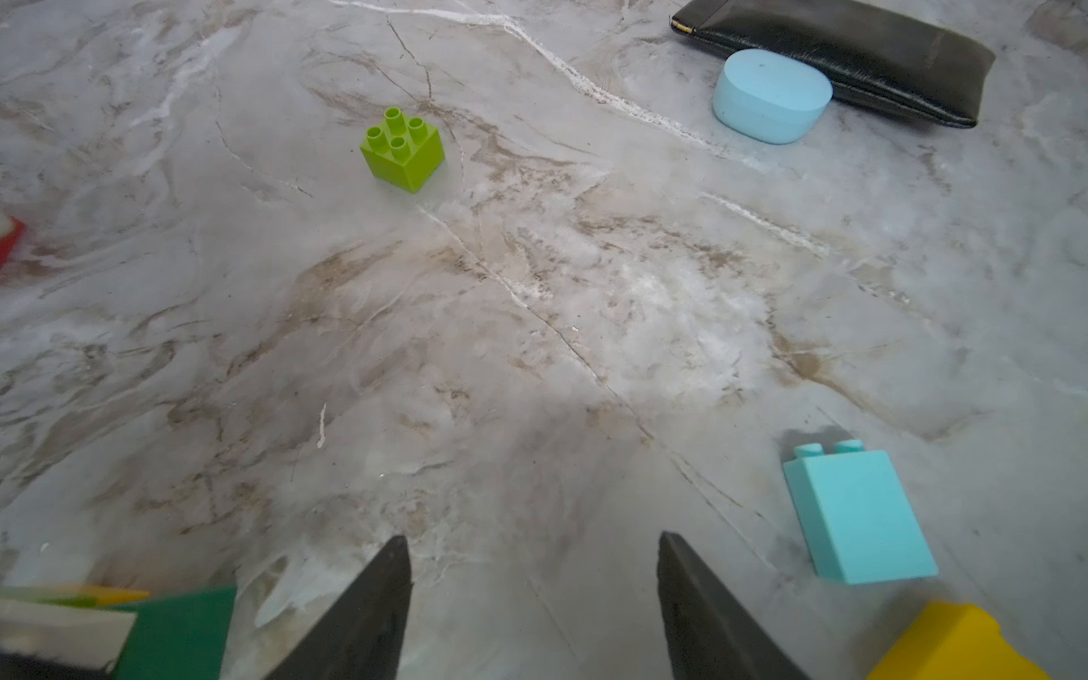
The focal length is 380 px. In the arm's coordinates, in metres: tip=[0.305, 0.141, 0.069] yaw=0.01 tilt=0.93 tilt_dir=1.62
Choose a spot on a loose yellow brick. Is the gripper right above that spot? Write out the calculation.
Loose yellow brick: at (954, 642)
Spot straight below the gripper: (546, 552)
Offset right in the picture ≈ 0.129 m
Offset up in the picture ≈ -0.022 m
Picture right, in the arm's axes = (cos(yaw), sin(yaw)) = (cos(0.01), sin(0.01)) = (1.000, 0.010)
Picture up, in the arm's axes = (-sin(yaw), cos(yaw)) = (-0.010, 1.000)
Move = offset right * picture right + offset up * picture up = 0.129 * (1.000, 0.010) + (-0.022) * (-0.010, 1.000) = (0.129, -0.021) m
Goal = tip + move = (0.305, 0.141) + (0.129, -0.021) = (0.434, 0.120) m
Distance to move = sqrt(0.129^2 + (-0.021)^2) = 0.131 m
Lined up (within 0.02 m)? 0.131 >= 0.02, so no
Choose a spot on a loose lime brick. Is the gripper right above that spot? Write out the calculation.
Loose lime brick: at (403, 149)
Spot straight below the gripper: (546, 552)
Offset right in the picture ≈ -0.073 m
Offset up in the picture ≈ 0.176 m
Picture right, in the arm's axes = (cos(yaw), sin(yaw)) = (cos(0.01), sin(0.01)) = (1.000, 0.010)
Picture up, in the arm's axes = (-sin(yaw), cos(yaw)) = (-0.010, 1.000)
Move = offset right * picture right + offset up * picture up = -0.073 * (1.000, 0.010) + 0.176 * (-0.010, 1.000) = (-0.075, 0.175) m
Goal = tip + move = (0.305, 0.141) + (-0.075, 0.175) = (0.230, 0.316) m
Distance to move = sqrt((-0.075)^2 + 0.175^2) = 0.190 m
Lined up (within 0.02 m)? 0.190 >= 0.02, so no
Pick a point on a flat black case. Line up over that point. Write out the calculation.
Flat black case: at (841, 58)
Spot straight below the gripper: (546, 552)
Offset right in the picture ≈ 0.172 m
Offset up in the picture ≈ 0.235 m
Picture right, in the arm's axes = (cos(yaw), sin(yaw)) = (cos(0.01), sin(0.01)) = (1.000, 0.010)
Picture up, in the arm's axes = (-sin(yaw), cos(yaw)) = (-0.010, 1.000)
Move = offset right * picture right + offset up * picture up = 0.172 * (1.000, 0.010) + 0.235 * (-0.010, 1.000) = (0.170, 0.237) m
Goal = tip + move = (0.305, 0.141) + (0.170, 0.237) = (0.475, 0.378) m
Distance to move = sqrt(0.170^2 + 0.237^2) = 0.292 m
Lined up before moving (within 0.02 m)? 0.292 >= 0.02, so no
